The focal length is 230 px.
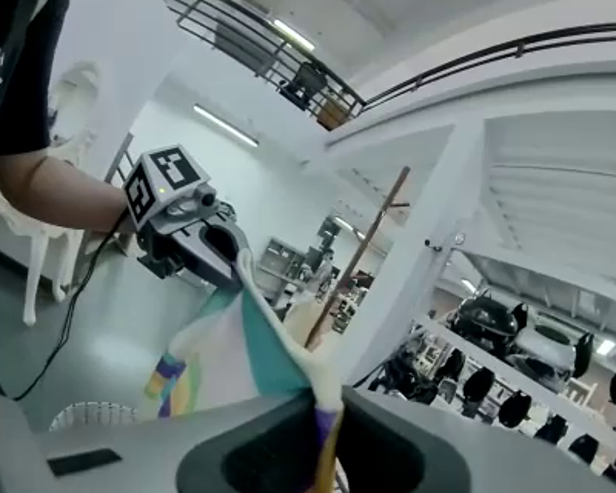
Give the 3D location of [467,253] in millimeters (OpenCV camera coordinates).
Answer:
(791, 21, 1008)

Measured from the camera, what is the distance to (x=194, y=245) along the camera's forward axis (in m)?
0.257

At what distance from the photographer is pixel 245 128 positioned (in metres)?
3.995

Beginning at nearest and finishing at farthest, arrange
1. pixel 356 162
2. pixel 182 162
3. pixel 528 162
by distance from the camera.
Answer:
pixel 182 162, pixel 528 162, pixel 356 162

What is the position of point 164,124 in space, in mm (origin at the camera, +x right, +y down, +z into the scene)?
(-2517, -2150, 3603)

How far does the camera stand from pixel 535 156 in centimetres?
127.9

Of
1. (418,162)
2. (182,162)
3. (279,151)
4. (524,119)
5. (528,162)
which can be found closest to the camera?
(182,162)

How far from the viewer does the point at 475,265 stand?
1196 millimetres

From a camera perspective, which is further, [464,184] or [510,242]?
[510,242]

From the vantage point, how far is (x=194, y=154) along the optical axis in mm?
3936

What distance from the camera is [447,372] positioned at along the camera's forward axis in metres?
1.272

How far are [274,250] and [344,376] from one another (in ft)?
12.401

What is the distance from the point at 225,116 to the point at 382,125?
289.6 cm

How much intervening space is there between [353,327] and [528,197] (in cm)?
211.7

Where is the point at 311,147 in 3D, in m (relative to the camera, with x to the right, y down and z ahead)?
(0.042, -1.535, 3.513)

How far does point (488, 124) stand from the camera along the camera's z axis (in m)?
1.129

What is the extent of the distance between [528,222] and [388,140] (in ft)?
5.928

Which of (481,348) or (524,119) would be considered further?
(524,119)

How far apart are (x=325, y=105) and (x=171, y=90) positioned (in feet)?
8.936

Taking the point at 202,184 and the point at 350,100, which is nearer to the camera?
the point at 202,184

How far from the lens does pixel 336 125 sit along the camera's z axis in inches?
143.58

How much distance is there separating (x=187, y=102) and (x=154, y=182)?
4717 mm

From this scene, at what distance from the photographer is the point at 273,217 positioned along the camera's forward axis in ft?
15.306
